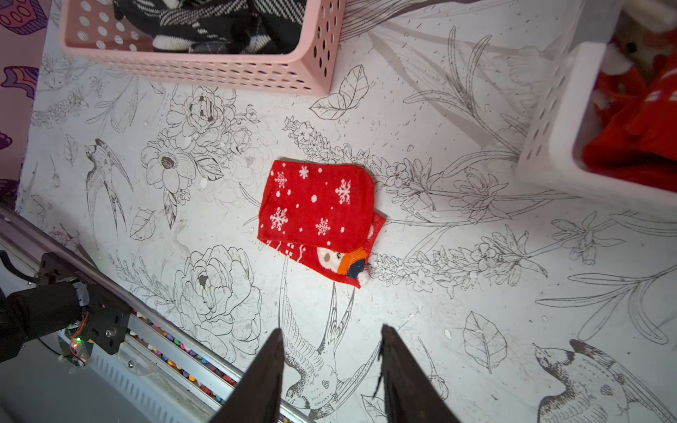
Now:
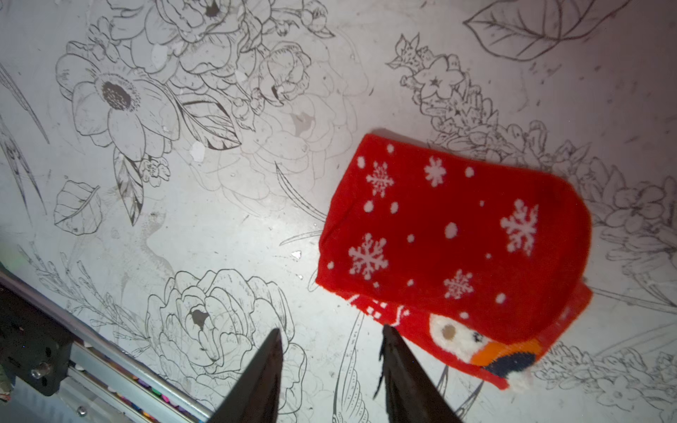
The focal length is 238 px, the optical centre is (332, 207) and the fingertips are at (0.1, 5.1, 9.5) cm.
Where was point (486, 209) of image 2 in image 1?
[328, 186]
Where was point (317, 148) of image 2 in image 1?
[257, 171]
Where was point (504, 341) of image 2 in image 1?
[347, 253]
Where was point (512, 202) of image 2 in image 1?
[340, 180]
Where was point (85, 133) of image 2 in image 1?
[151, 183]
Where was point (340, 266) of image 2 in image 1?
[266, 225]
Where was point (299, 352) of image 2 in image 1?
[257, 292]
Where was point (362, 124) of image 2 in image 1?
[275, 157]
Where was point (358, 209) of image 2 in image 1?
[273, 196]
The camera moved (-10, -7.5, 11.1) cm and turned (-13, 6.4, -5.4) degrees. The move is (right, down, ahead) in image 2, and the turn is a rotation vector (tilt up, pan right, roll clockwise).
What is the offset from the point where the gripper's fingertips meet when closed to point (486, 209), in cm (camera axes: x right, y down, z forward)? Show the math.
In image 1: (328, 186)
Lens distortion: small
Without the rotation = (328, 186) rotated by (13, -6.4, 5.4) degrees = (305, 127)
Parallax in x = 305 - 486 = -181 px
Pixels from centre = 305 - 332 = -27 px
Depth = (focal length * move right - pixels from centre * move ahead) / parallax = (238 * (-10) - (-27) * 11.1) / (-181) = (-2380 - (-299.7)) / (-181) = -2080.3 / (-181) = 11.5 cm
Right of the camera = (x - centre x) * depth / focal length = (486 - 332) * 11.5 / 238 = 7.4 cm
Down from the camera = (y - centre y) * depth / focal length = (209 - 207) * 11.5 / 238 = 0.1 cm
Offset = (right, down, depth) - fingertips = (7.4, 0.1, 11.5) - (0.1, 5.1, 9.5) = (7.3, -5.0, 2.0) cm
Would the fingertips close on that exact spot? no
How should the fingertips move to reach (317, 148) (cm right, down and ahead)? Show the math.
In image 1: (257, 171)
Lens distortion: small
Without the rotation = (257, 171) rotated by (13, -6.4, 5.4) degrees = (227, 100)
Parallax in x = 227 - 317 = -90 px
Pixels from centre = 227 - 332 = -105 px
Depth = (focal length * move right - pixels from centre * move ahead) / parallax = (238 * (-10) - (-105) * 11.1) / (-90) = (-2380 - (-1165.5)) / (-90) = -1214.5 / (-90) = 13.5 cm
Right of the camera ~ -0.8 cm
Down from the camera ~ -3.1 cm
Offset = (right, down, depth) - fingertips = (-0.8, -3.1, 13.5) - (0.1, 5.1, 9.5) = (-0.9, -8.2, 4.0) cm
Would the fingertips close on that exact spot? no
